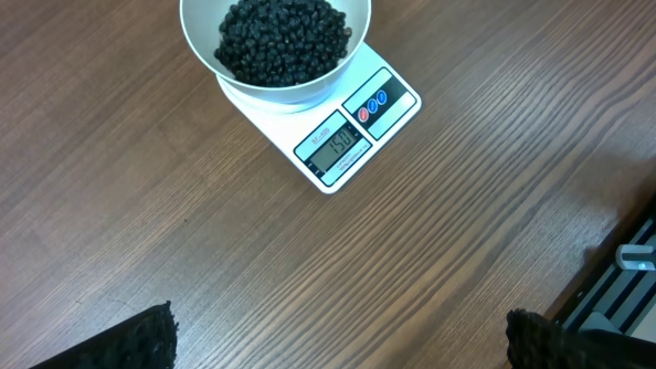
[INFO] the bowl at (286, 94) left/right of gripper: Left.
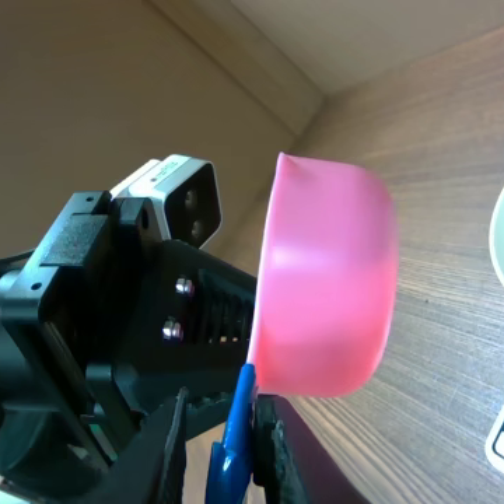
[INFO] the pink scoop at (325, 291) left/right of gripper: Right.
